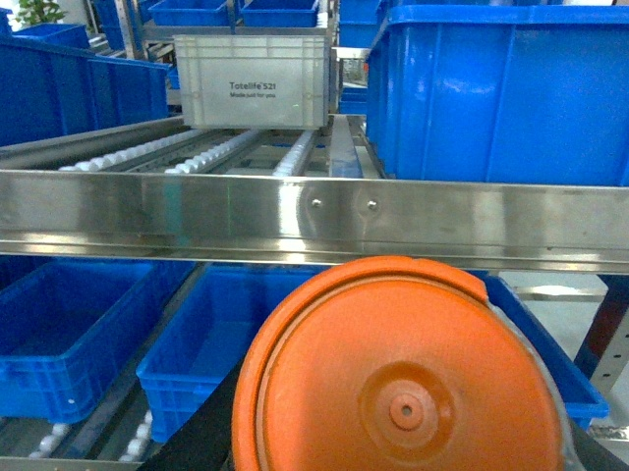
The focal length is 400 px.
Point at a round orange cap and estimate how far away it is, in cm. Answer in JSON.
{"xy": [403, 377], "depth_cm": 6.9}
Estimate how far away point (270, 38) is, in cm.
92.5
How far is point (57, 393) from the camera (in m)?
0.744
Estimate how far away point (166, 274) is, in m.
1.169
